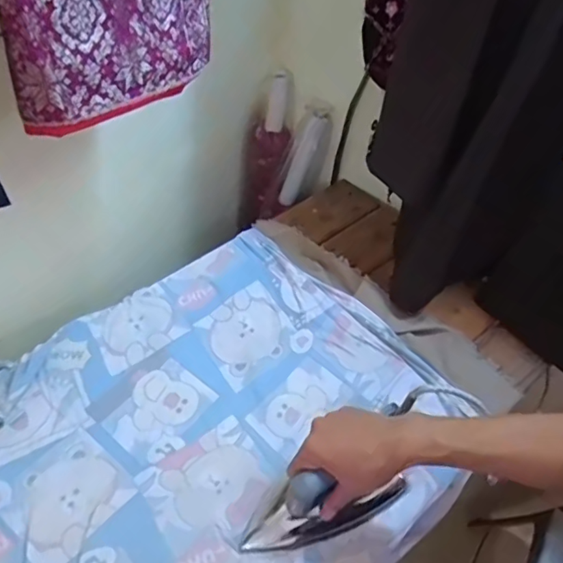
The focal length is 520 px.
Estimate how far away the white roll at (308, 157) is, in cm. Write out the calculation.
Edges: (317, 107), (287, 207)
Real size ≈ 18.9 cm
Size in the image = √((317 − 287)² + (207 − 107)²) = 104 px
Depth = focal length × real size / size in the image = 520 × 18.9 / 104 = 94.5 cm
